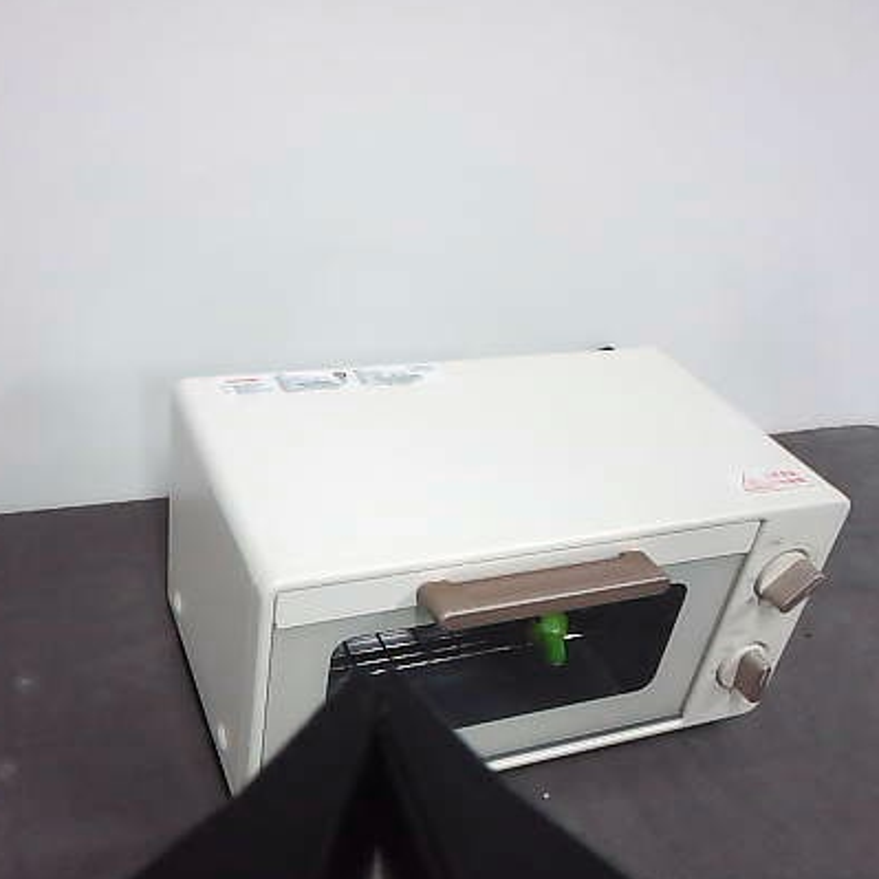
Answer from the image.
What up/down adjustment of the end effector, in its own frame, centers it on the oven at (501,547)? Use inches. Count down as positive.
5.1
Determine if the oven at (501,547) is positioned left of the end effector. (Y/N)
N
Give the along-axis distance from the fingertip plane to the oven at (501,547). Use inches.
14.3
